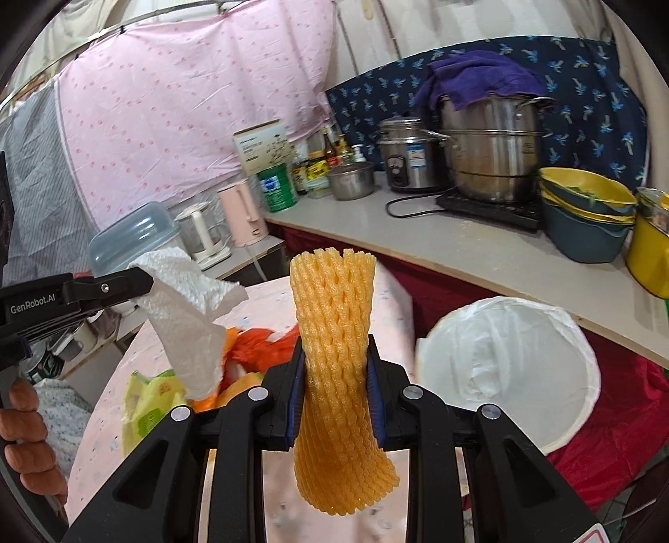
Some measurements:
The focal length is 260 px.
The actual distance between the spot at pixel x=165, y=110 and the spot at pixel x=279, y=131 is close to fifty-two centimetres.
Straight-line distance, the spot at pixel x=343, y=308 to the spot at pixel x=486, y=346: thirty-nine centimetres.
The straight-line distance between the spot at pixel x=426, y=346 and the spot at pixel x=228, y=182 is one hundred eight centimetres.
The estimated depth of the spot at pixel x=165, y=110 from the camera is seventy-one centimetres.
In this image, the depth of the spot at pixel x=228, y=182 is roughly one hundred four centimetres.
